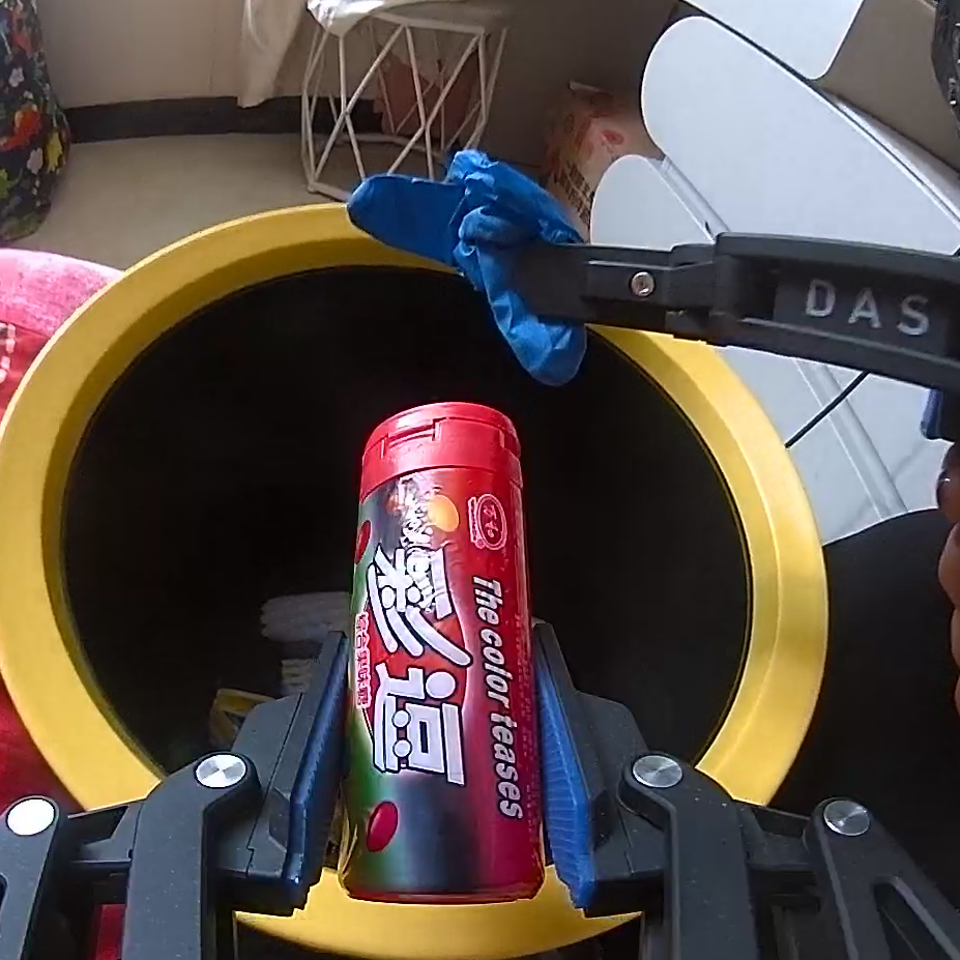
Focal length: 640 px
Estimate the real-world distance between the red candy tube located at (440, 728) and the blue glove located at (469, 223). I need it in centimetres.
12.2cm
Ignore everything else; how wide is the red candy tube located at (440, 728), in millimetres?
29mm
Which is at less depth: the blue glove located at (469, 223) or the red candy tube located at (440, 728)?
the red candy tube
